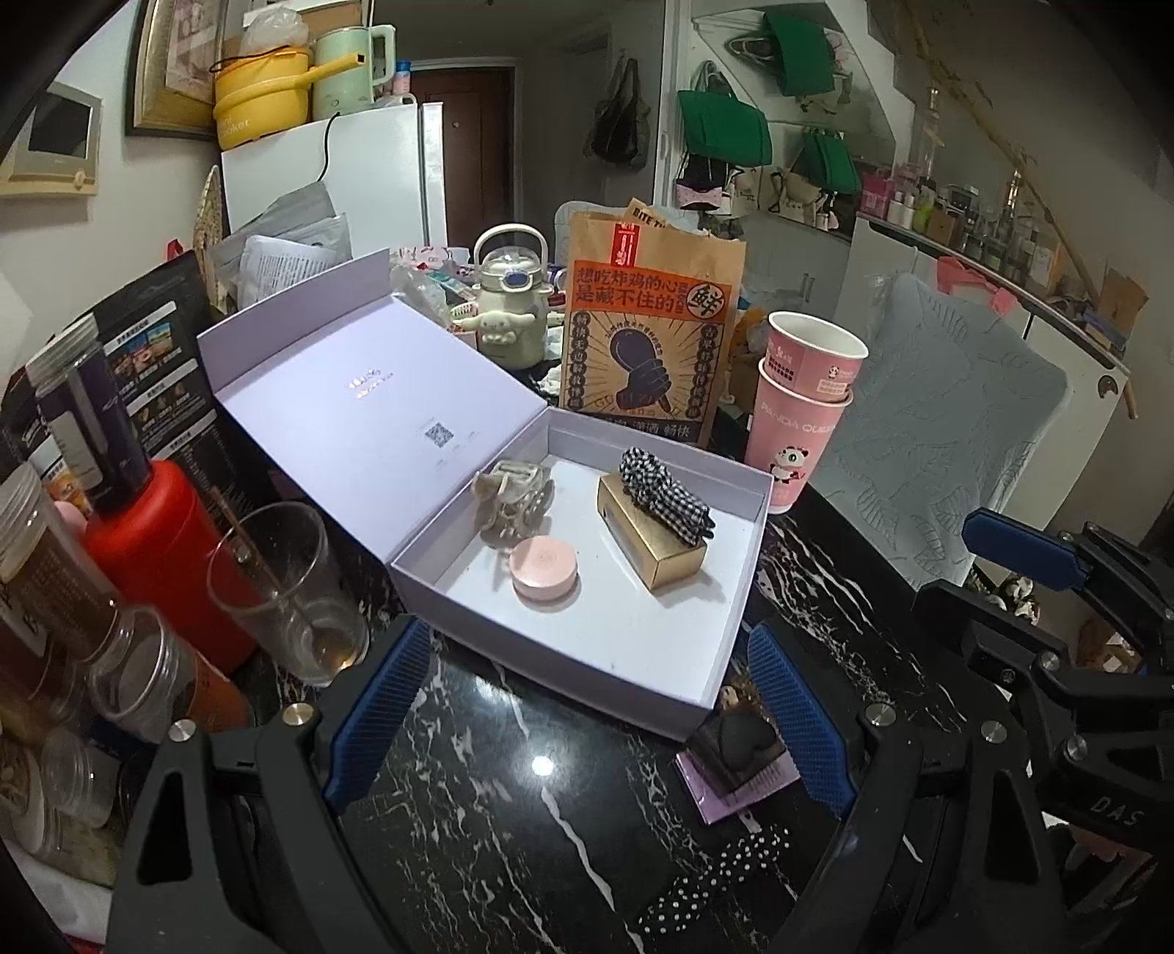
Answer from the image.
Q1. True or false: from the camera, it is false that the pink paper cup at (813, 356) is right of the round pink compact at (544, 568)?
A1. False

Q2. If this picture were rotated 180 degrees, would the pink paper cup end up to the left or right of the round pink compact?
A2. Left

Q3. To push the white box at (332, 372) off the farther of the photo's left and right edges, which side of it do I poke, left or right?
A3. Left

